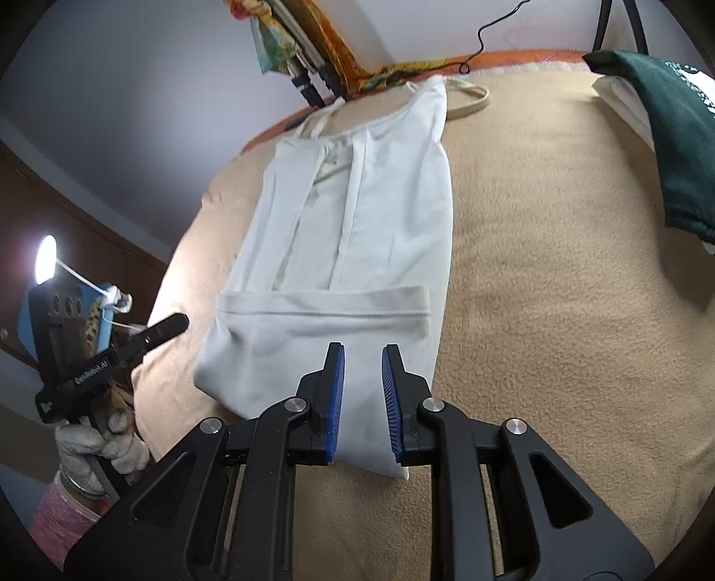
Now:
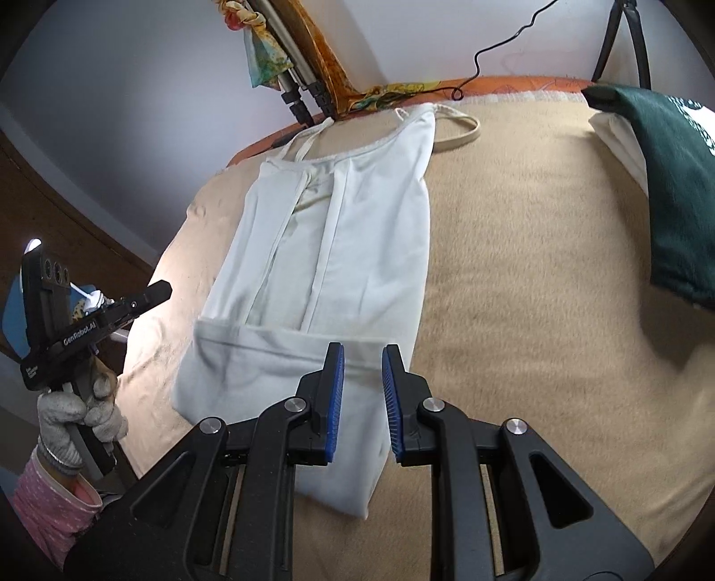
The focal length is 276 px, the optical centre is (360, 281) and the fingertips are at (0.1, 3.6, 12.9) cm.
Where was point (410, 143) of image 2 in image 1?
[424, 112]
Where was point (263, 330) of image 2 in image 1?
[290, 293]
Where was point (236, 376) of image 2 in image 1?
[263, 343]
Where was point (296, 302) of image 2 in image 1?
[323, 264]
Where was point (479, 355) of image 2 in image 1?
[511, 299]
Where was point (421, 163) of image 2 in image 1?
[436, 129]
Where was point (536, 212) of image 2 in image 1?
[551, 167]
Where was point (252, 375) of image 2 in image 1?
[280, 339]
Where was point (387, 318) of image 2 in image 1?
[417, 269]
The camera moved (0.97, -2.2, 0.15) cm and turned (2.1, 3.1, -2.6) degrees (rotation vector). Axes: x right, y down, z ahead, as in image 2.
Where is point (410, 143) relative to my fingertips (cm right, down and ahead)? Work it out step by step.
In image 1: (424, 112)
Lens distortion: too large to triangulate
Depth by eye ≈ 22.2 cm
Right of the camera ≈ 4.5 cm
Down from the camera ≈ -12.3 cm
Offset = (right, down, depth) - fingertips = (4.5, -12.3, 22.2) - (0.1, 3.6, 12.9) = (4.4, -15.9, 9.3) cm
Would closing now pinch that exact spot? no
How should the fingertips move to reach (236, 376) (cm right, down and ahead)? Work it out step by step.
In image 1: (263, 343)
Lens distortion: too large to triangulate
Depth by eye ≈ 18.7 cm
Right of the camera ≈ -9.5 cm
Down from the camera ≈ 7.3 cm
Offset = (right, down, depth) - fingertips = (-9.5, 7.3, 18.7) - (0.1, 3.6, 12.9) = (-9.6, 3.7, 5.8) cm
Would closing now pinch that exact spot? no
